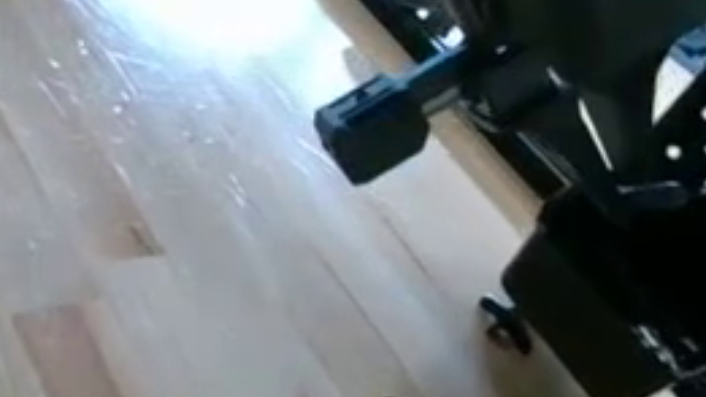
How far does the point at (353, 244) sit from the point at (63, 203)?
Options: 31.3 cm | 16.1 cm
16.1 cm
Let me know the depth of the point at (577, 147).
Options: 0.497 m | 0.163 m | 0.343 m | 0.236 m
0.343 m
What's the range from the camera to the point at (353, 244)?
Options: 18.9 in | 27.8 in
18.9 in
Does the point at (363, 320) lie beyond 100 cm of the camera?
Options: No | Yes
No
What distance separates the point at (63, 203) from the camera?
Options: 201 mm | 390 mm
390 mm
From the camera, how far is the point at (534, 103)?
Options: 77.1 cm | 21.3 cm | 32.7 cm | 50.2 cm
32.7 cm
